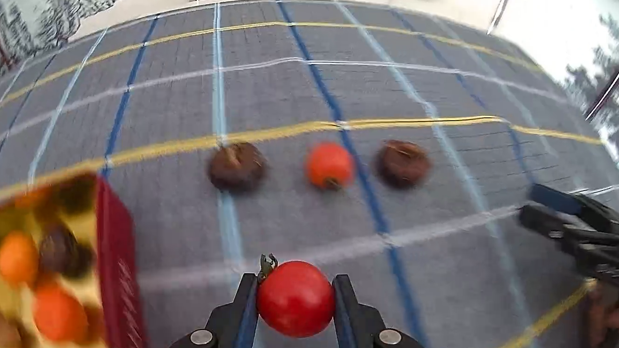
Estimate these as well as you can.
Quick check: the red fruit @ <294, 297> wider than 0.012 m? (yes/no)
Yes
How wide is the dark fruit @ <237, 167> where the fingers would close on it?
0.039 m
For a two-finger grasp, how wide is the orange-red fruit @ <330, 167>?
0.034 m
